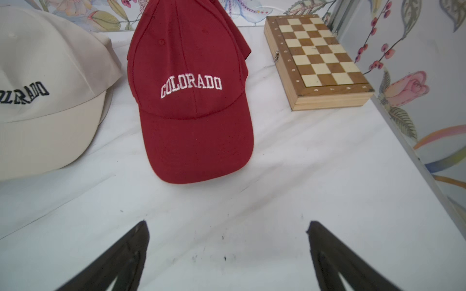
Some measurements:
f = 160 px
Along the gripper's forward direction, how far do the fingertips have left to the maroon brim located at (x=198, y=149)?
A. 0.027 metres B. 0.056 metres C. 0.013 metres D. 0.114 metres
D
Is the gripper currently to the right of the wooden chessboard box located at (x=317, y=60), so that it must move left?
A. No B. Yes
A
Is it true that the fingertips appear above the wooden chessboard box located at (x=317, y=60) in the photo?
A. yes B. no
B
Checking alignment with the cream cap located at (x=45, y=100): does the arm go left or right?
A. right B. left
B
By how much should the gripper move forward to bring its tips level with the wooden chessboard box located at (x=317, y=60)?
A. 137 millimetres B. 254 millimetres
B
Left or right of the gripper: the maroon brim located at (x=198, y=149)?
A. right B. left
B
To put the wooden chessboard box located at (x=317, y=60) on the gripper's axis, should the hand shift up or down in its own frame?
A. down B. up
B
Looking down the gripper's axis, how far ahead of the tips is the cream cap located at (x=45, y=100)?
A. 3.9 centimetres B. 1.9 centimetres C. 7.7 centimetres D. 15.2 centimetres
D
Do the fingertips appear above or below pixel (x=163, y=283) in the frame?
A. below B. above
B
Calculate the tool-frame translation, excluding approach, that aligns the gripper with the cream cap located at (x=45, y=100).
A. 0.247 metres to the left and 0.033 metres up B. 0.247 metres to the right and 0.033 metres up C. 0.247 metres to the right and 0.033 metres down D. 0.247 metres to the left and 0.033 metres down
A
